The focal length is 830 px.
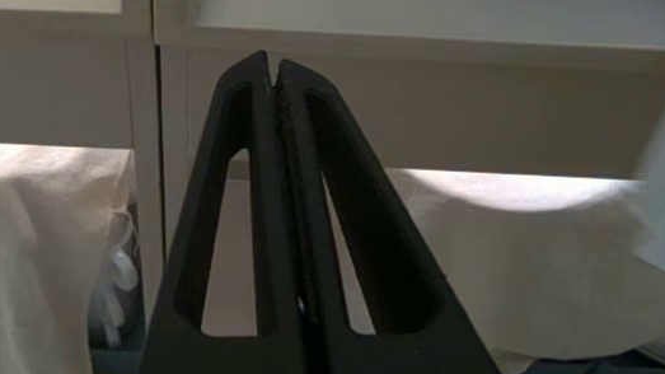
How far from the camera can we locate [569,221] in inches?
28.35

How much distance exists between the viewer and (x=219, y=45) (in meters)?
0.413

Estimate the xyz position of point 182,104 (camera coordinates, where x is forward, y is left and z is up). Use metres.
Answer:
(0.445, 0.083, 0.044)

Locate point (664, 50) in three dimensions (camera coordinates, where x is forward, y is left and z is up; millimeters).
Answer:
(433, -158, 68)

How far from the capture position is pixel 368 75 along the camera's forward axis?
0.431 m

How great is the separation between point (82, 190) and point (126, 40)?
31.9 cm

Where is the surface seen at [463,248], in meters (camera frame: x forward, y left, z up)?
(0.717, -0.102, -0.049)

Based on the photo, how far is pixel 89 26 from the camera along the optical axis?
0.401 m

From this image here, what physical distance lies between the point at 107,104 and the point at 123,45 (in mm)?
46

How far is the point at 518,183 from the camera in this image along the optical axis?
721 millimetres

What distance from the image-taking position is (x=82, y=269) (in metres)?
0.727

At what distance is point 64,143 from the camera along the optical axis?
1.531 ft

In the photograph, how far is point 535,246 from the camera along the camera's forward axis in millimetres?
729

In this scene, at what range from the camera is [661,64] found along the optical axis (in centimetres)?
43.8
